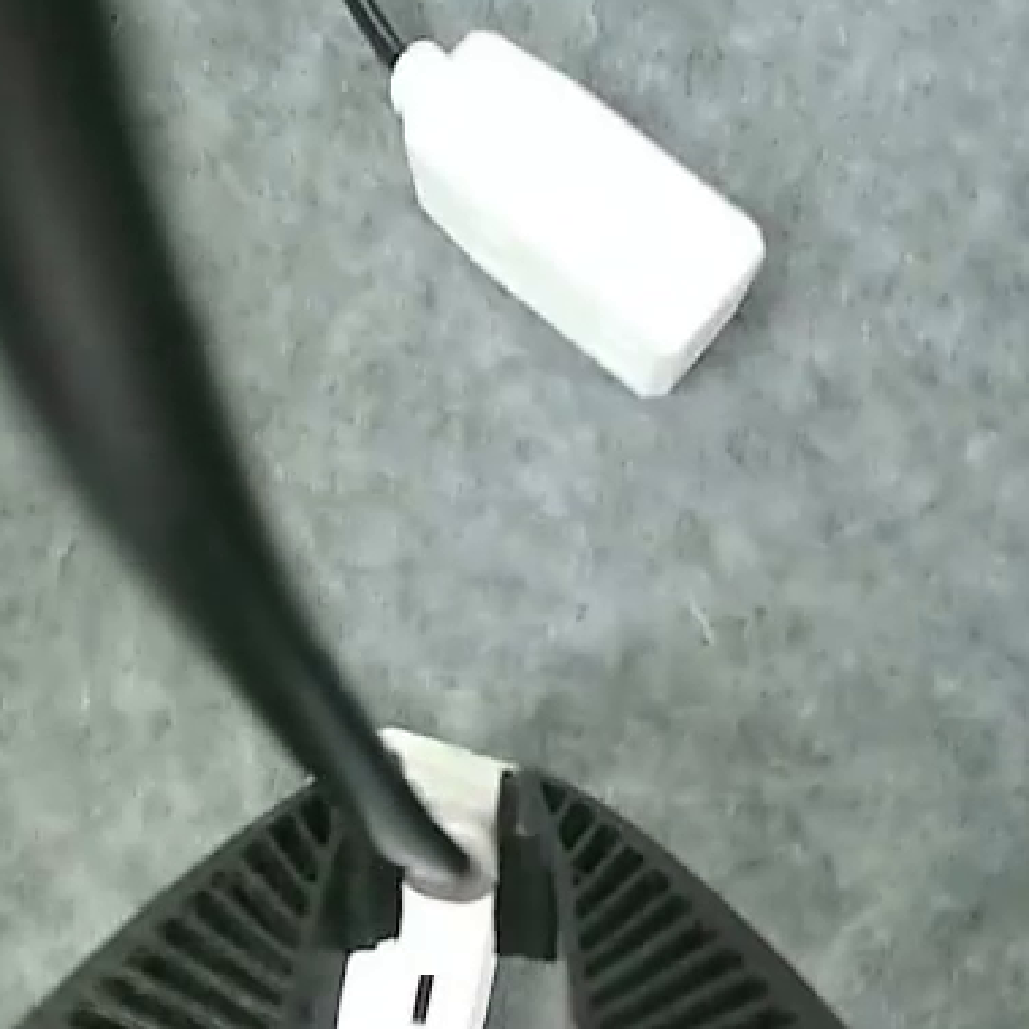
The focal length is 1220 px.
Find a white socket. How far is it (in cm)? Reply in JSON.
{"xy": [582, 204], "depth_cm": 15.9}
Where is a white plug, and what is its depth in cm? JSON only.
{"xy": [414, 1014], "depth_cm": 16.3}
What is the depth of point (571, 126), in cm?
16.0
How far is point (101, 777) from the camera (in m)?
0.181
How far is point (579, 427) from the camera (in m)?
0.186
